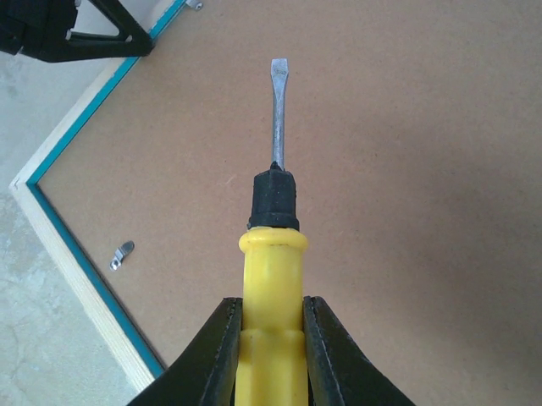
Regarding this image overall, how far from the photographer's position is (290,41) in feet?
0.752

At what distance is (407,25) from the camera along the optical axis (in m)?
0.206

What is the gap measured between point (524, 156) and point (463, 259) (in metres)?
0.061

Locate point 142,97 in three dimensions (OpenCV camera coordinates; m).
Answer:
(-0.102, -0.082, 0.262)

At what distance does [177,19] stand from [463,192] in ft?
0.824

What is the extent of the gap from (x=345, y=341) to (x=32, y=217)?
297 mm

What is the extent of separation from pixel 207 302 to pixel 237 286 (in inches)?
0.82

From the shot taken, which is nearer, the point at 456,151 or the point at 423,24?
the point at 456,151

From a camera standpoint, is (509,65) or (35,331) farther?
(35,331)

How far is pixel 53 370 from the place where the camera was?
8.84 inches

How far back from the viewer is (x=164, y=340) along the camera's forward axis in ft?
0.650

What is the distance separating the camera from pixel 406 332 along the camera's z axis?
0.164 metres

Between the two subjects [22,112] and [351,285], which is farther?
[22,112]

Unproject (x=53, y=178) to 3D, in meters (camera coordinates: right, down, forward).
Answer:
(-0.182, -0.019, 0.274)

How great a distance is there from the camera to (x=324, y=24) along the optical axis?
225mm

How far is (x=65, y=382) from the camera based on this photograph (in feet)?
0.719

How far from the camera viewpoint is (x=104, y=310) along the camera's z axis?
219mm

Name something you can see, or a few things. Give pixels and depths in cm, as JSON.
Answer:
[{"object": "backing board", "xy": [406, 169], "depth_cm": 18.3}, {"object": "flat-blade screwdriver", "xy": [273, 263], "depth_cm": 8.3}]
